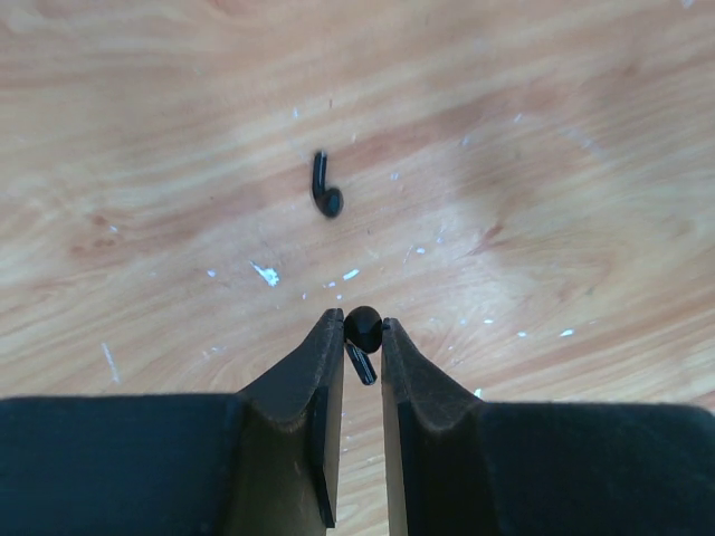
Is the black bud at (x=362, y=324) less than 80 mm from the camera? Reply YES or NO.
NO
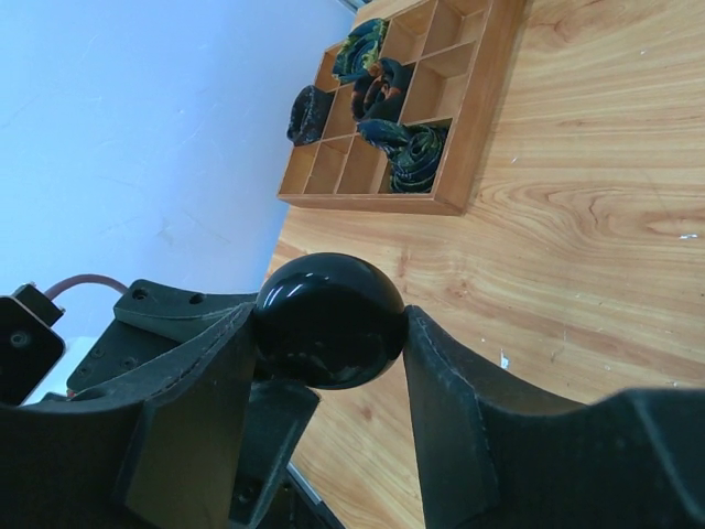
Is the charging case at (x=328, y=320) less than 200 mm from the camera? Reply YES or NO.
YES
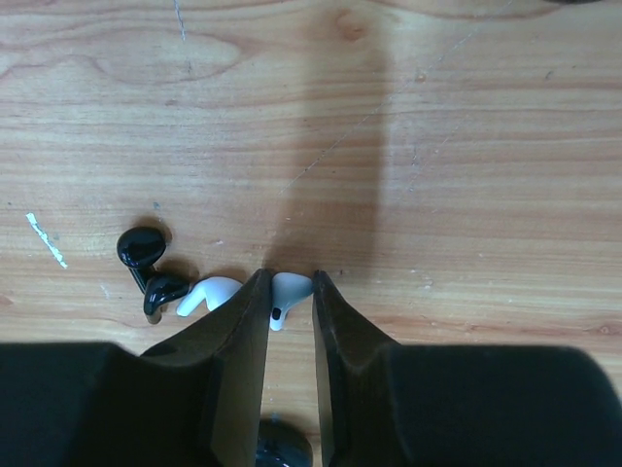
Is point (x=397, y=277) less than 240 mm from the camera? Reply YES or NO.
YES
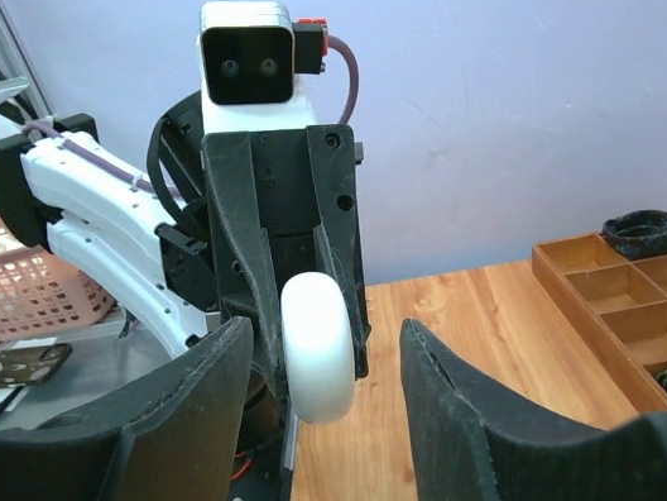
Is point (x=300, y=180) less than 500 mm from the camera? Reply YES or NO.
YES
